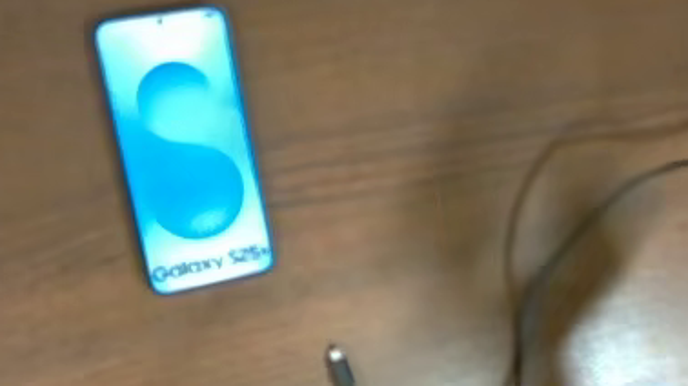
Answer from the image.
1. What's the z-distance of the phone at (164, 50) from the camera? Round it. Answer in a sentence.
The camera sees the phone at (164, 50) at a depth of 13 in.
2. How wide is the phone at (164, 50), so I know how far to open the claw? Round it. Answer in a sentence.
The phone at (164, 50) measures 3 in across.
3. How long is the phone at (164, 50)? Round it. Answer in a sentence.
End to end, the phone at (164, 50) spans about 6 in.
